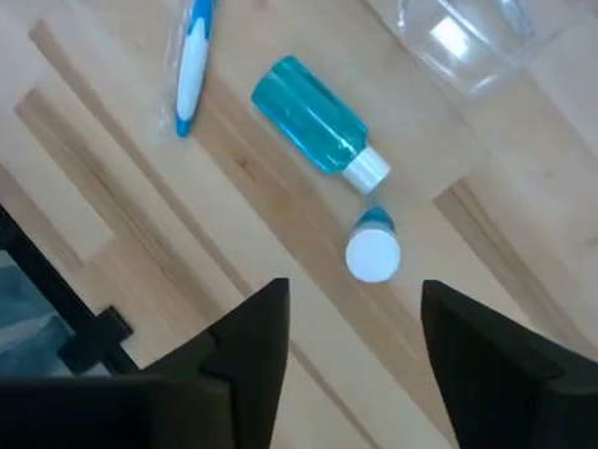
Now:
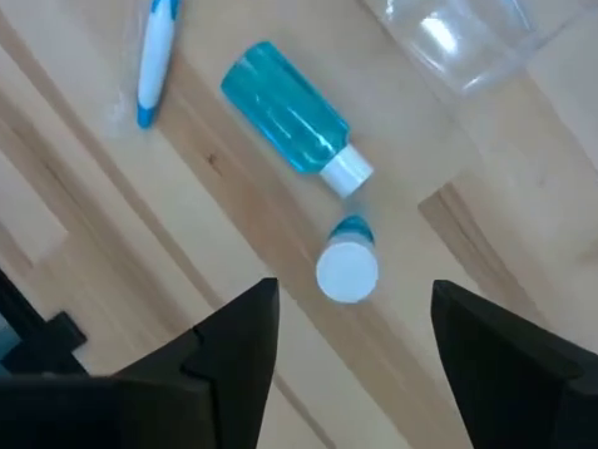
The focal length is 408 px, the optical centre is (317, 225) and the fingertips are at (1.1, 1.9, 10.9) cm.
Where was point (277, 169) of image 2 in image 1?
[303, 170]
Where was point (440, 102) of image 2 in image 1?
[450, 104]
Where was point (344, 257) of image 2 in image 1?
[370, 242]
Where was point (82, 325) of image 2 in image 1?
[128, 318]
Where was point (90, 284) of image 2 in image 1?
[135, 280]
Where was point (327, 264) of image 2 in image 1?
[355, 248]
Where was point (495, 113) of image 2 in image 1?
[501, 112]
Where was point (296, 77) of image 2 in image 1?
[319, 86]
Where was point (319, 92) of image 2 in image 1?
[339, 99]
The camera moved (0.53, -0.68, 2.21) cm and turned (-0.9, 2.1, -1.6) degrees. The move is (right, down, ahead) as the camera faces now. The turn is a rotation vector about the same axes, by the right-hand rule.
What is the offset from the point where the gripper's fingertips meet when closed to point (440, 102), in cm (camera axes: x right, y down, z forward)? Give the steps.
In image 1: (450, 104)
Lens distortion: small
Corrected for the turn = (450, 104) rotated by (0.9, -2.1, 1.6) degrees = (438, 102)
Shift in x = 438 - 440 = -2 px, too small to triangulate
Depth by eye ≈ 21.6 cm
Right of the camera = (x - centre x) * depth / focal length = (440 - 317) * 21.6 / 408 = 6.5 cm
Down from the camera = (y - centre y) * depth / focal length = (102 - 225) * 21.6 / 408 = -6.5 cm
Offset = (right, down, depth) - fingertips = (6.5, -6.5, 21.6) - (1.1, 1.9, 10.9) = (5.4, -8.4, 10.7) cm
Between the fingers? no
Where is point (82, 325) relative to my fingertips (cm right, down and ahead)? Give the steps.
In image 1: (128, 318)
Lens distortion: small
Corrected for the turn = (128, 318) rotated by (0.9, -2.1, 1.6) degrees = (108, 307)
Shift in x = 108 - 82 = 26 px
Pixels from centre = 108 - 317 = -209 px
Depth = (focal length * move right - pixels from centre * move ahead) / shift = (408 * 0.53 - (-209) * 2.21) / 26 = (216.24 - (-461.89)) / 26 = 678.13 / 26 = 26.1 cm
Right of the camera ≈ -15.2 cm
Down from the camera ≈ 6.5 cm
Offset = (right, down, depth) - fingertips = (-15.2, 6.5, 26.1) - (1.1, 1.9, 10.9) = (-16.3, 4.6, 15.2) cm
Between the fingers? no
